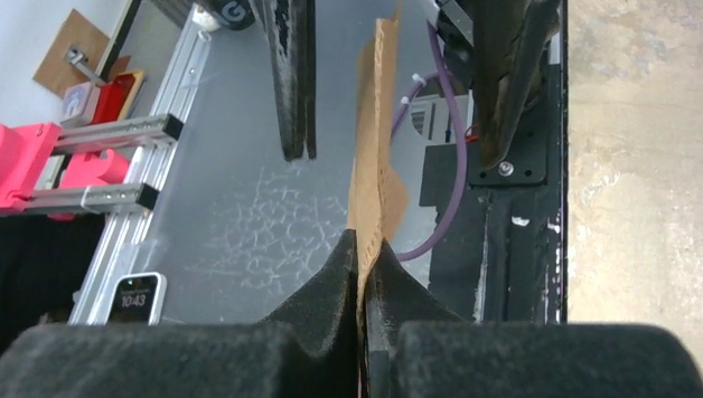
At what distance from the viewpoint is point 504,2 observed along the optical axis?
0.114 metres

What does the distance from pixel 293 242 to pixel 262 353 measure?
1.603 feet

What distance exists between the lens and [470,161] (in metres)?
0.451

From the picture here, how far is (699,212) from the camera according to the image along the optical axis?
0.355m

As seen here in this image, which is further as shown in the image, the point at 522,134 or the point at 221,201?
the point at 221,201

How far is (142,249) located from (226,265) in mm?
150

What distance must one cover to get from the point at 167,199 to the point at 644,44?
0.571 metres

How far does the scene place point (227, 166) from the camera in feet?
2.023

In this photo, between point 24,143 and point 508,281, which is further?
point 24,143

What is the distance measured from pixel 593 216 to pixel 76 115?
2514mm

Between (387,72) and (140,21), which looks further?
(140,21)

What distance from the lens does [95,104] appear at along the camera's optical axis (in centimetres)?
236.1

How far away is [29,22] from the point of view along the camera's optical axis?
2263 millimetres

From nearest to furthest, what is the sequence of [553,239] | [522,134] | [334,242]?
1. [553,239]
2. [522,134]
3. [334,242]

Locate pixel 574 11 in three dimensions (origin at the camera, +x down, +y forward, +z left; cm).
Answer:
(-19.0, 47.9, -22.7)

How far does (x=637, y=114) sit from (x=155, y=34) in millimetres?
2619

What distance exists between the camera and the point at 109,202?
26.16 inches

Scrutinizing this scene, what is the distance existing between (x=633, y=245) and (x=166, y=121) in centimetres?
58.5

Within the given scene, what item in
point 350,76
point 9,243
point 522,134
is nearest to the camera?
point 522,134

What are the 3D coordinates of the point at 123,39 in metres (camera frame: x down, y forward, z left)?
(-0.880, 2.683, 1.254)

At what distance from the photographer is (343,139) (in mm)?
545

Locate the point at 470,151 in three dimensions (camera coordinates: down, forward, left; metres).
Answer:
(-0.045, 0.456, -0.113)

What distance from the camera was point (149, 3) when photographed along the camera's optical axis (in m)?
2.735
